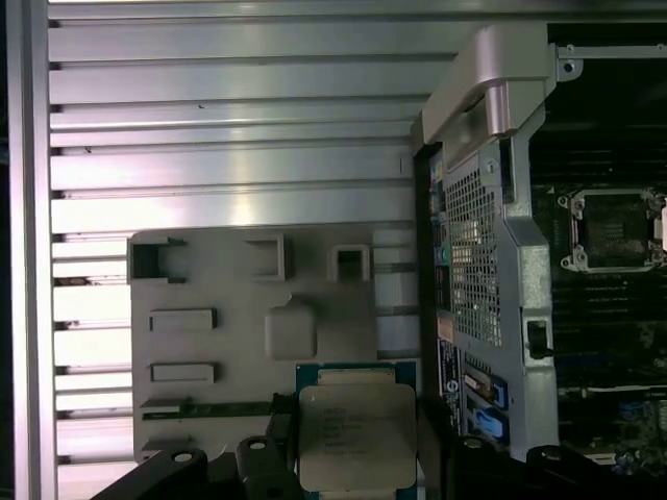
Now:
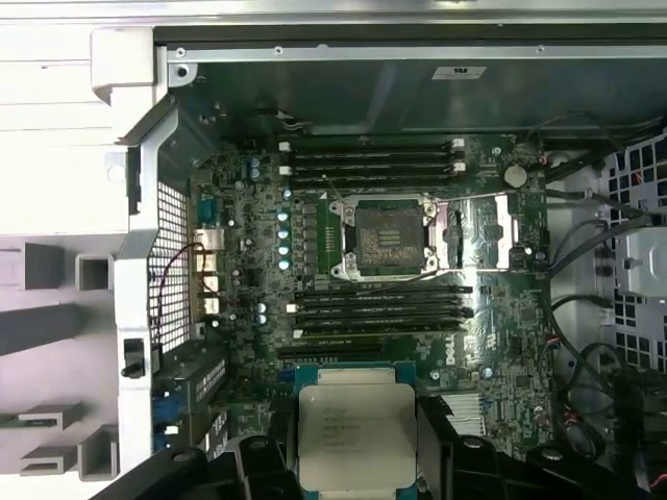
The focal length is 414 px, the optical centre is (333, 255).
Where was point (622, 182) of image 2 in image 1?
out of view
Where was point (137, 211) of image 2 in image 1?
[511, 200]
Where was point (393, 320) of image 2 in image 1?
[618, 310]
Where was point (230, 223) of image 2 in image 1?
hidden
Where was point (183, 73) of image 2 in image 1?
[569, 68]
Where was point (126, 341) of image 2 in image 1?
[530, 323]
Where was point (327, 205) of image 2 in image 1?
[556, 199]
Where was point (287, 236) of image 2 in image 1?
hidden
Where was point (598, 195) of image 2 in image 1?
out of view
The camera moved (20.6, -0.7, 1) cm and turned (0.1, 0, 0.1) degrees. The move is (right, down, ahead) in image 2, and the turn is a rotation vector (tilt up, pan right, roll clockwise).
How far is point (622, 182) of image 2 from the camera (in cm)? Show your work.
Match in image 1: out of view, so can't triangulate
Depth by eye ~ 36.0 cm
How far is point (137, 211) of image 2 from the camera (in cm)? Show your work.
Match in image 1: (511, 200)
Lens distortion: small
Without the rotation = (511, 200) rotated by (-0.1, 0, -0.1) degrees = (511, 200)
Shift in x = 511 - 137 = 374 px
Pixels from centre = 511 - 333 = 178 px
Depth = (focal length * move right - pixels from centre * move ahead) / shift = (414 * 20.6 - 178 * 1) / 374 = (8528.4 - 178) / 374 = 8350.4 / 374 = 22.3 cm
